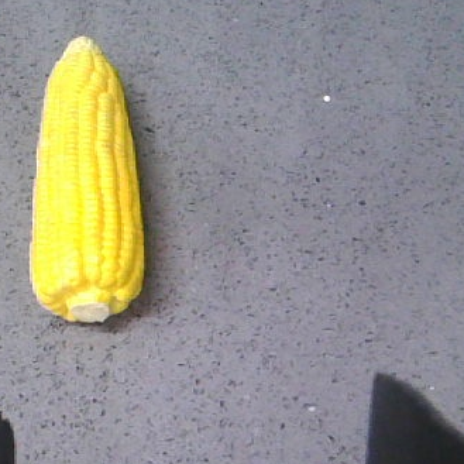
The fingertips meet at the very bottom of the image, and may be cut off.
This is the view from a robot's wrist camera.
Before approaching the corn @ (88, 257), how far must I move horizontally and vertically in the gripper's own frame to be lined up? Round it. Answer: It's 4 centimeters left and 3 centimeters down.
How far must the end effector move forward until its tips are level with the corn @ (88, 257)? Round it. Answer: The corn is 18 centimeters ahead.
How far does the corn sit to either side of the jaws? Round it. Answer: About 4 centimeters left.
